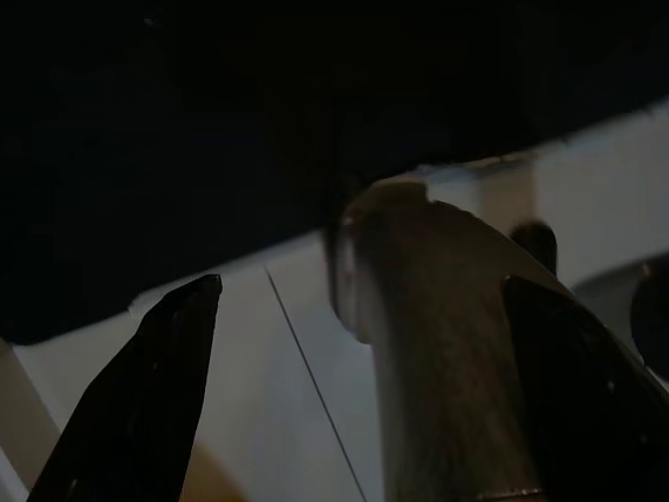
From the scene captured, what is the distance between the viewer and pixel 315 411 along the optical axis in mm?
597

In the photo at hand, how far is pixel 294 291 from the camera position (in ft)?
1.83

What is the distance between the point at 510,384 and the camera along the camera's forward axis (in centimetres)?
10.3

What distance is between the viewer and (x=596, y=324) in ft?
0.28

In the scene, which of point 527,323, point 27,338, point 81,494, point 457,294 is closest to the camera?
point 81,494

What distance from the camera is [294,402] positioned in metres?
0.59

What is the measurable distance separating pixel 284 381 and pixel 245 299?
4.59 inches

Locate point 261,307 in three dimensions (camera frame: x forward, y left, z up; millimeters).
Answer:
(562, 87, -68)

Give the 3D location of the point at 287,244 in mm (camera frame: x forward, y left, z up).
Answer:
(528, 53, 7)

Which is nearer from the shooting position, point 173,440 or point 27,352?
point 173,440

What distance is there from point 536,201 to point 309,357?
0.33 metres

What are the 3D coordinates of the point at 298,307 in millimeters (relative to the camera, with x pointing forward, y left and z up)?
(565, 44, -68)

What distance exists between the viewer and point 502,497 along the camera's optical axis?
0.287ft

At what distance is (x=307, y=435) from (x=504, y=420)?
552 mm

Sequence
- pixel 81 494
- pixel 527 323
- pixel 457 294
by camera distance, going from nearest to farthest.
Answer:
pixel 81 494
pixel 527 323
pixel 457 294

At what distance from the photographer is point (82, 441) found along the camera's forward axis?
3.00 inches

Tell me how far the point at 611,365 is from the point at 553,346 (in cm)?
1.4

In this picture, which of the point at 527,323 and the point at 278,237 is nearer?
the point at 527,323

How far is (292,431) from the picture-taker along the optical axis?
60.2 cm

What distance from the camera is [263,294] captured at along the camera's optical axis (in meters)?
0.56

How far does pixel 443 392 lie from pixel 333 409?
51.8 cm

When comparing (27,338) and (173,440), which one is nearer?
(173,440)

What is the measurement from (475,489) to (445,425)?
0.01 metres
